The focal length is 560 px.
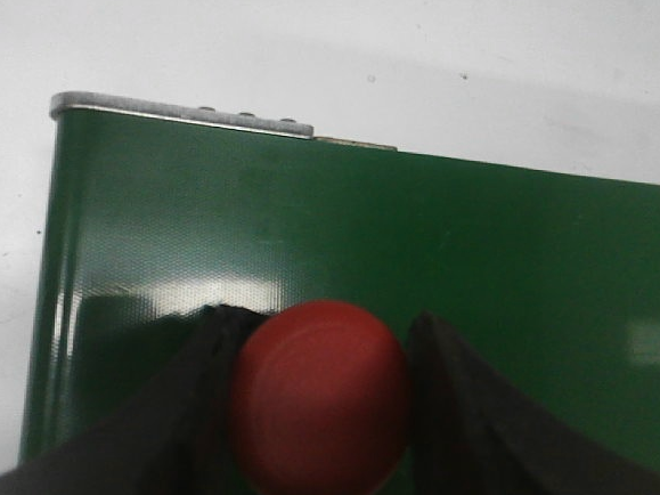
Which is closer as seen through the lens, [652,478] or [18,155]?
[652,478]

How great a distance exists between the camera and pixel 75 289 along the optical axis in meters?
0.160

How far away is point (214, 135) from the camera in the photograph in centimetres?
17.8

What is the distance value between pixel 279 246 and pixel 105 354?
60 mm

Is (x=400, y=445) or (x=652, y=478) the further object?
(x=400, y=445)

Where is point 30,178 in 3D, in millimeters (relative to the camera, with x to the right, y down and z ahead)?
(-120, -28, 224)

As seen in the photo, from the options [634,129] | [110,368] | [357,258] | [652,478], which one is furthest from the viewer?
[634,129]

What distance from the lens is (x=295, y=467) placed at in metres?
0.109

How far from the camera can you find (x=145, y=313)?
0.165 meters

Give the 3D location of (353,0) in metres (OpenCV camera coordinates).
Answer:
(0.012, -0.127, 0.284)

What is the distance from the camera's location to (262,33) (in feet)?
0.870

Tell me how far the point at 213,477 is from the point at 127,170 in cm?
10.1

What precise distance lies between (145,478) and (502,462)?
45 mm

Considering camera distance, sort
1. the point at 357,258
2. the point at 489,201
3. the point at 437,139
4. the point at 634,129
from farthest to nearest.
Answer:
the point at 634,129
the point at 437,139
the point at 489,201
the point at 357,258

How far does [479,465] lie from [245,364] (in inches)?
2.05

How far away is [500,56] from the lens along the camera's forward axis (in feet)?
1.017

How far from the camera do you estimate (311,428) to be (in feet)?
0.357

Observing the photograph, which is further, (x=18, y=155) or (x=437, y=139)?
(x=437, y=139)

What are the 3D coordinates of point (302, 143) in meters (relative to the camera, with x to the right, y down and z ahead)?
(-0.009, -0.035, 0.188)

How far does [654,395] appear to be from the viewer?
0.732 ft

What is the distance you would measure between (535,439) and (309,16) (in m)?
0.245

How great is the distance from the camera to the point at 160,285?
167 mm
